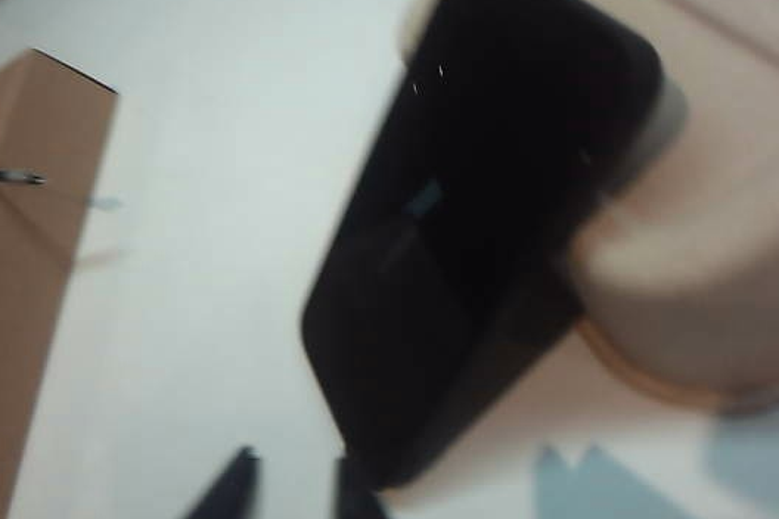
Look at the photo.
Prompt: If you stood behind the camera looking the way it points, which hand would be on the side of the pale tray at [708, 244]: left or right? Format: JSON
Response: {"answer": "right"}

Prompt: With the gripper at the image centre, which of its sides is more likely to bump the pale tray at [708, 244], left or right? Format: JSON
Response: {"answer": "right"}

